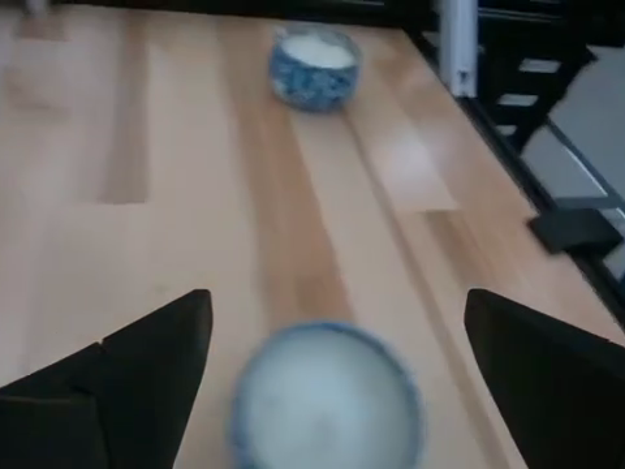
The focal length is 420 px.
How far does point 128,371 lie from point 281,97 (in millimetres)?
271

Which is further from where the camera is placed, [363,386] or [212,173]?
[212,173]

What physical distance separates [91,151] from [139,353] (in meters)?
0.21

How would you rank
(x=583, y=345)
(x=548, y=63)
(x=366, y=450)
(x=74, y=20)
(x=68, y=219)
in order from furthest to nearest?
(x=548, y=63) > (x=74, y=20) > (x=68, y=219) > (x=366, y=450) > (x=583, y=345)

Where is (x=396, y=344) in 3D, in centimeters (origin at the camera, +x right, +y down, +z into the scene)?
(3.9, 5.1, 19.7)

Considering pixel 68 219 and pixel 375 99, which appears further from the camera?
pixel 375 99

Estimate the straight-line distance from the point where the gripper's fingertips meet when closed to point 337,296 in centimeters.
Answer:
10.1

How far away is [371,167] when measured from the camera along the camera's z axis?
0.28 meters

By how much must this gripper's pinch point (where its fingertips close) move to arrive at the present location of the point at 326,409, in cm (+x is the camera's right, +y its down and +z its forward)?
(-0.3, 3.9, 3.2)

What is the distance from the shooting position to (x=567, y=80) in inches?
19.84

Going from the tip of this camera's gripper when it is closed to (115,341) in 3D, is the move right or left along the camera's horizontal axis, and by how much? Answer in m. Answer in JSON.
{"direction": "left", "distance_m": 0.043}

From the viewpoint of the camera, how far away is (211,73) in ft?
1.05

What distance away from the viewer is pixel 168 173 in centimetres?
24.2

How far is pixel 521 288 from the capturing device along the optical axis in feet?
0.77

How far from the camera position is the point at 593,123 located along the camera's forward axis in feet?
6.90

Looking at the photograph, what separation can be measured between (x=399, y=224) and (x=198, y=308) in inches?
6.90

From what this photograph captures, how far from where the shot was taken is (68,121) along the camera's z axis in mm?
255

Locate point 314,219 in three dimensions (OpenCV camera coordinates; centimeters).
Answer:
(0.1, -0.8, 24.0)

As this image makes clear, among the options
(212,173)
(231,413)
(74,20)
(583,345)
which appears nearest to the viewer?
(583,345)

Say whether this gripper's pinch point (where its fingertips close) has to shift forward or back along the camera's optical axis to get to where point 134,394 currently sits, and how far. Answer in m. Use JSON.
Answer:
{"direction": "back", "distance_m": 0.042}

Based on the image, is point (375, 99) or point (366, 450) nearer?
point (366, 450)

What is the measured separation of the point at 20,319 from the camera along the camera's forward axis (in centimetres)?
17.2

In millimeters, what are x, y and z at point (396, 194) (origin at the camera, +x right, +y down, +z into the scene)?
(53, -25, 267)

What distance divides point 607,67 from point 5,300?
10.281 feet

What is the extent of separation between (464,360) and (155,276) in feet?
0.50

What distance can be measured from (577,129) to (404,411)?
2.35m

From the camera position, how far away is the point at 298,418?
13.7cm
